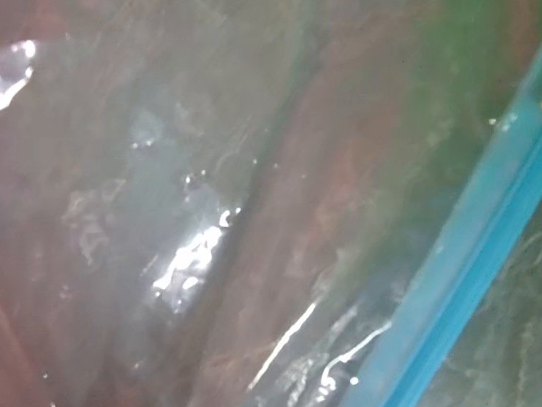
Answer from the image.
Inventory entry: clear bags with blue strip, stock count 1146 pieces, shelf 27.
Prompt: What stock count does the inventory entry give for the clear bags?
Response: The entry gives a stock count of 1146 pieces.

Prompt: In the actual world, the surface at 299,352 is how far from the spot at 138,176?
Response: around 5.0cm

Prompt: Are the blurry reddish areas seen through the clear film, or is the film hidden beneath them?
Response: Seen through the film

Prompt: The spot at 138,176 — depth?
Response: around 10.5cm

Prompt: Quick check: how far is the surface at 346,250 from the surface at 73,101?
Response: around 6.7cm

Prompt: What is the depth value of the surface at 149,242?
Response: around 10.4cm

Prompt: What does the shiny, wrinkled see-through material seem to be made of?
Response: Thin clear plastic

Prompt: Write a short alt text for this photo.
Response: Blurry close-up of shiny clear plastic with a bright blue strip, and reddish and green areas showing through.

